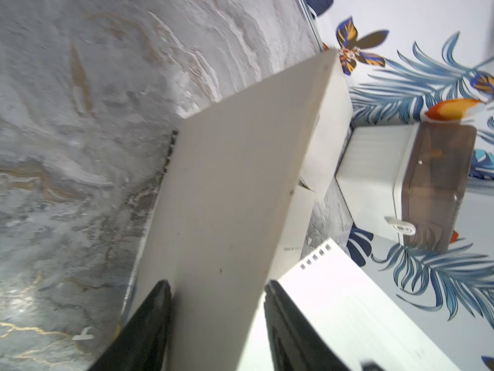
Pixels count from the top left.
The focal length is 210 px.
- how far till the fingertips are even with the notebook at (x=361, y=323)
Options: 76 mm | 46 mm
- 76 mm
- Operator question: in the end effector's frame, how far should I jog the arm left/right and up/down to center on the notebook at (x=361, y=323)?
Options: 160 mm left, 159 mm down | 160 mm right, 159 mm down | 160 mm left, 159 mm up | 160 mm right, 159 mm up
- 160 mm right, 159 mm down
